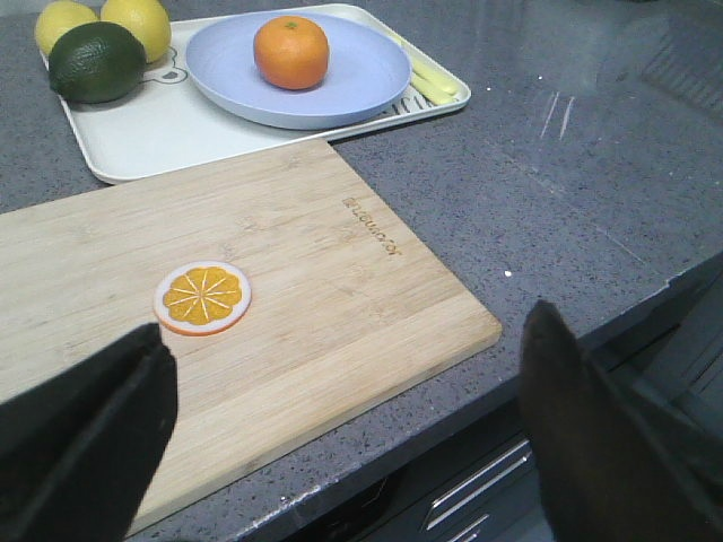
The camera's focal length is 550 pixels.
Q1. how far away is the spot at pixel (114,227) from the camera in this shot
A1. 37.9 centimetres

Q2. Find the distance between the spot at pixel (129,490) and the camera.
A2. 8.7 centimetres

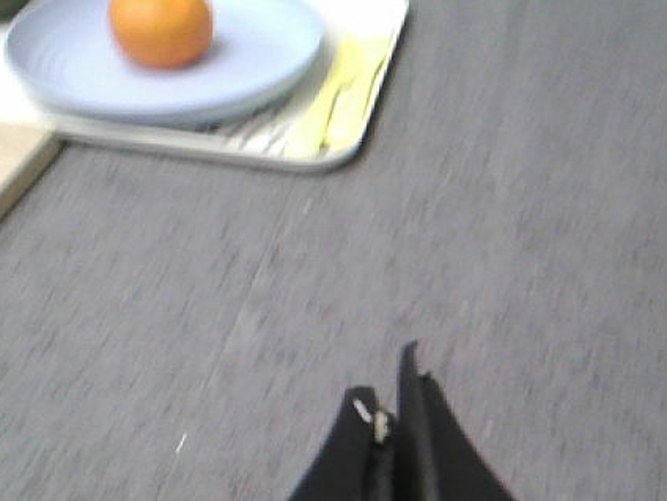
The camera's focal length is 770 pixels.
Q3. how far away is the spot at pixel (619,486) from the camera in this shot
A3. 32.1 centimetres

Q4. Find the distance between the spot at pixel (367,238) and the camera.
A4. 44.2 centimetres

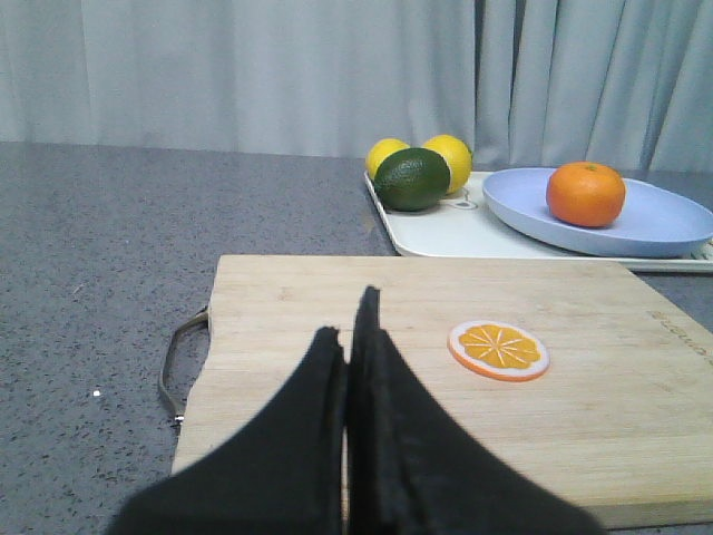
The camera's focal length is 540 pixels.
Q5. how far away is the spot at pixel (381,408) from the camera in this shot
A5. 8.2 centimetres

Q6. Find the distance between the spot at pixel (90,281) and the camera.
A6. 39.2 centimetres

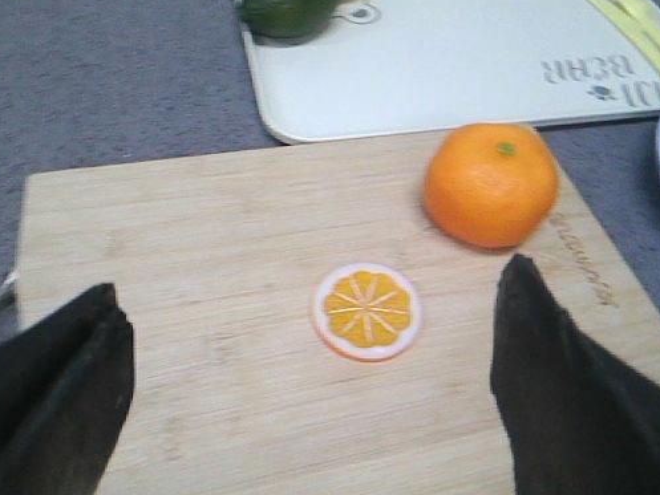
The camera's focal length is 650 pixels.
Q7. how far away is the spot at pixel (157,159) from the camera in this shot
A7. 41.4 centimetres

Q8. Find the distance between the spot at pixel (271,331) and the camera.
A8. 32.8 centimetres

